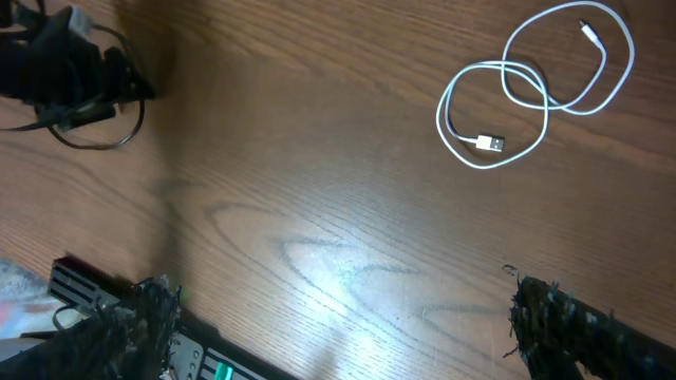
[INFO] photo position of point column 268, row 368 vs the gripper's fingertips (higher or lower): Lower
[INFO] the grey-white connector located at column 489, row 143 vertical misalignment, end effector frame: Down by 1.4 inches
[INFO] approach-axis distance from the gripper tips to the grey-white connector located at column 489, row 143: 11.0 inches
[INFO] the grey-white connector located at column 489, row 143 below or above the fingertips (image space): Above
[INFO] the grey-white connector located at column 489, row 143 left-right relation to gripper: Right
